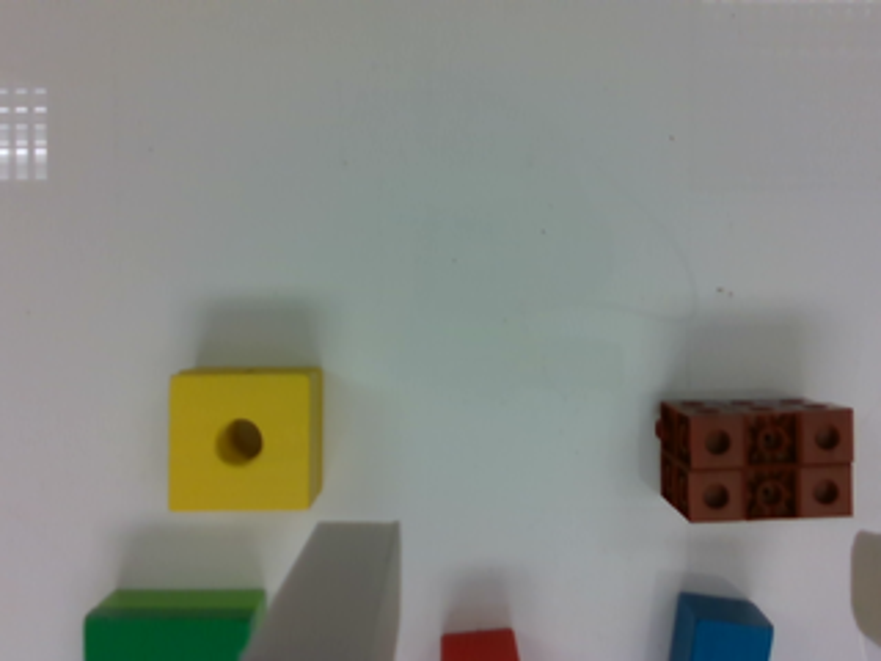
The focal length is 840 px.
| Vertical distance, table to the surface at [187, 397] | 31 mm |
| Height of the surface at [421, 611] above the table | 0 mm |
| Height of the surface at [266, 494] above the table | 30 mm |
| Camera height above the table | 330 mm |
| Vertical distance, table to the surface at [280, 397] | 30 mm |
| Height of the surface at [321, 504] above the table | 0 mm |
